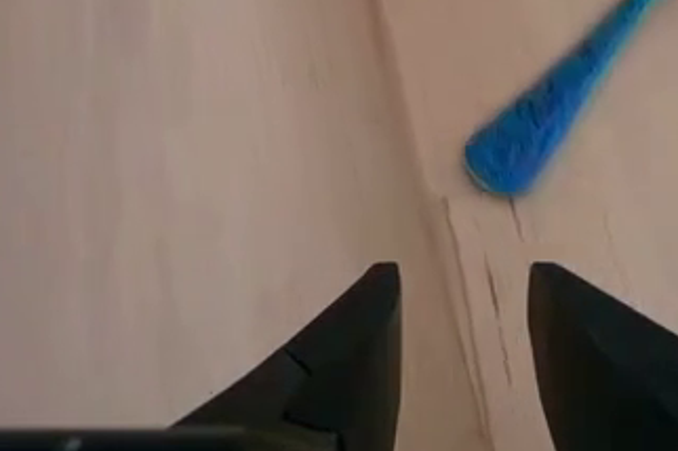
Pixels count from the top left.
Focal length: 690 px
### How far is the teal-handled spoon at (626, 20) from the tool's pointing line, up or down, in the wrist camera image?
1.0 inches up.

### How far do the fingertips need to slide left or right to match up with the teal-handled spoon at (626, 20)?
Estimate: 2.1 inches to the right.

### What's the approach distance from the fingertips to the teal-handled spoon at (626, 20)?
Approx. 4.3 inches.

